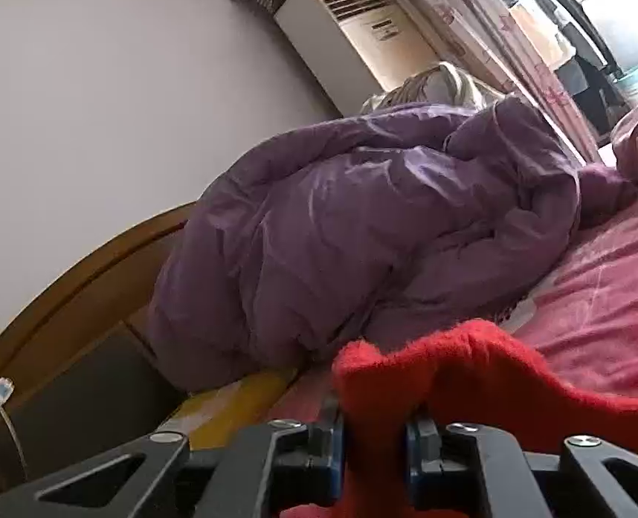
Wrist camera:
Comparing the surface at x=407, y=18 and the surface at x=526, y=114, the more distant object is the surface at x=407, y=18.
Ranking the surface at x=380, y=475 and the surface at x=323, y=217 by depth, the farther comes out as the surface at x=323, y=217.
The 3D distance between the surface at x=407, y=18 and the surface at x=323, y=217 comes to 174.7 cm.
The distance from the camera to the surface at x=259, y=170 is 117.6 cm.
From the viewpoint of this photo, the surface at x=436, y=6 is 218.2 cm away.
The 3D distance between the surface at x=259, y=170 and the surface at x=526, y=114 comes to 56.5 cm.
